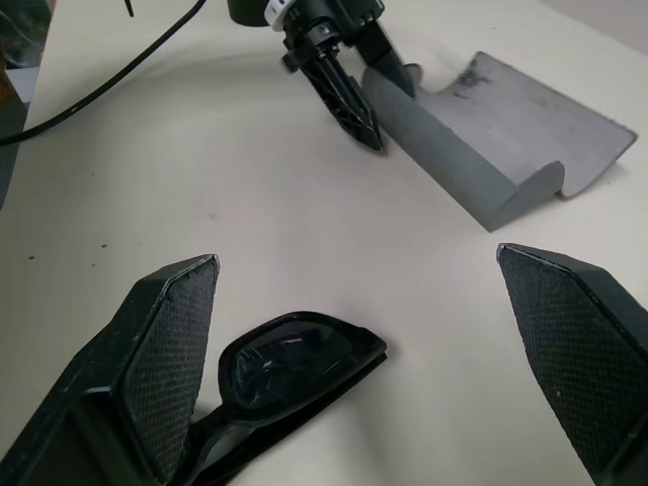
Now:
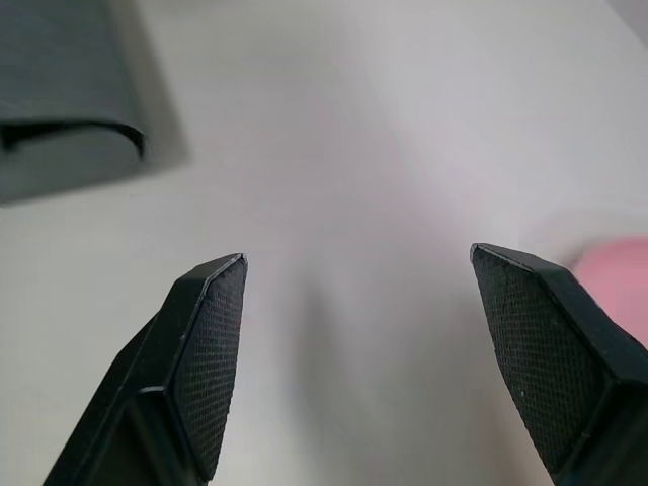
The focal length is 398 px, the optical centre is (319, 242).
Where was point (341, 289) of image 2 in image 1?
[462, 364]
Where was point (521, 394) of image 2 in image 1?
on the gripper
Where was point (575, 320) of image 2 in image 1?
on the gripper
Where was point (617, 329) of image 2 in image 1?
on the gripper
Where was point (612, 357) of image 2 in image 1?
on the gripper
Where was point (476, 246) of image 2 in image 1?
on the gripper
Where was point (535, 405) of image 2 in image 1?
on the gripper
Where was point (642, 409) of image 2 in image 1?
on the gripper
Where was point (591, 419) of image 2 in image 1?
on the gripper
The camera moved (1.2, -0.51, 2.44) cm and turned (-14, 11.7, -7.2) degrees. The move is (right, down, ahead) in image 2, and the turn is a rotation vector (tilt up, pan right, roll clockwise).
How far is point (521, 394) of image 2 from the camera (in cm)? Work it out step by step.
Same point in image 1: it moves with the camera, so can't triangulate
Depth: about 7.7 cm
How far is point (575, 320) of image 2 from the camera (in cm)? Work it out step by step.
Same point in image 1: it moves with the camera, so can't triangulate
Depth: about 6.3 cm
